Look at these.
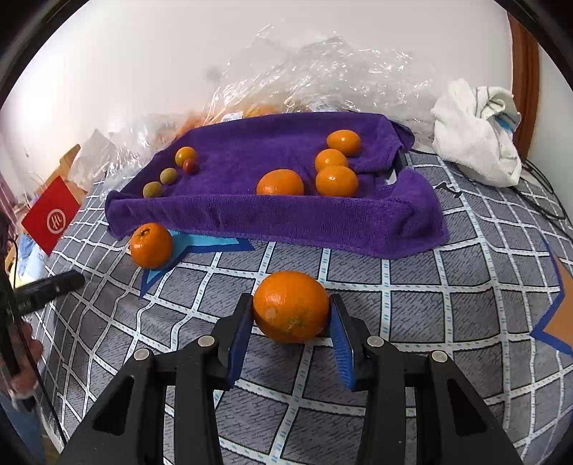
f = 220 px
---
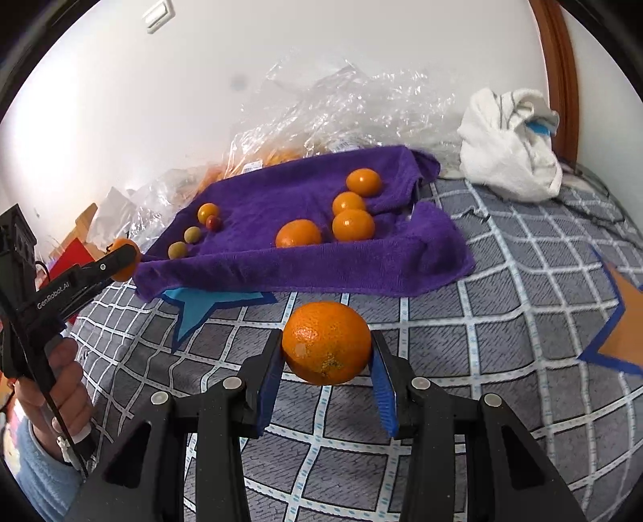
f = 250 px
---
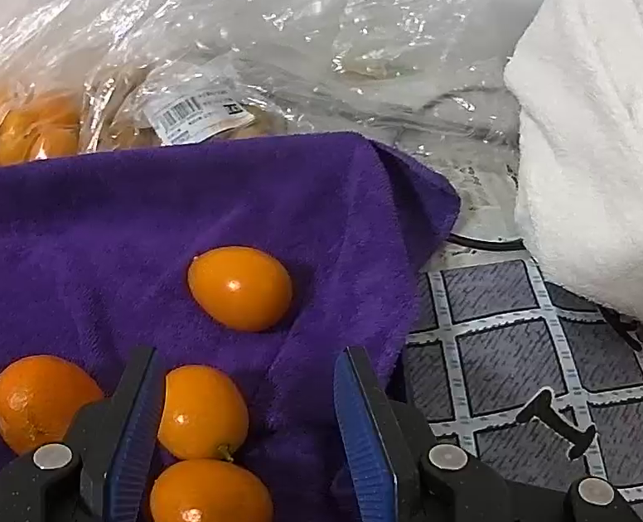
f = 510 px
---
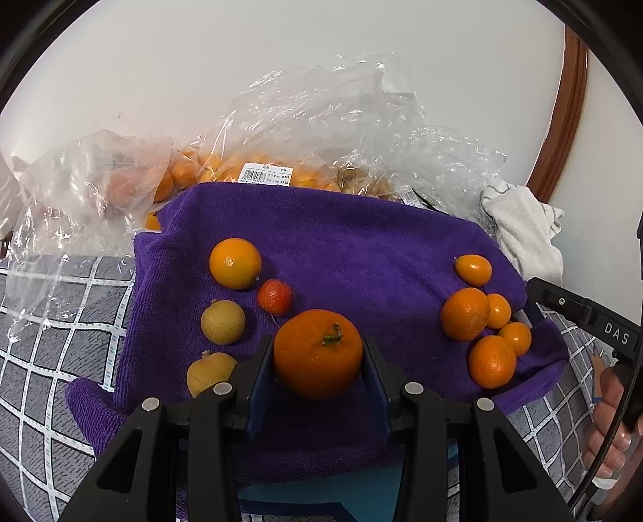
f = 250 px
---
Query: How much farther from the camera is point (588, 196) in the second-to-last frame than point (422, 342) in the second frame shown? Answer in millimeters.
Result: 43 mm
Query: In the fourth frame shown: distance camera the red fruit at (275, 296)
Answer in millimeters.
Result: Approximately 140 mm
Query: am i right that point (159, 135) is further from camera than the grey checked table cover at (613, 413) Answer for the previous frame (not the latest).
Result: Yes
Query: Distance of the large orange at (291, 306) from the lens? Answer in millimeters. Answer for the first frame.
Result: Approximately 99 mm
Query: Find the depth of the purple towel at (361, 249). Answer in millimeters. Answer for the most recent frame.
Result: Approximately 222 mm
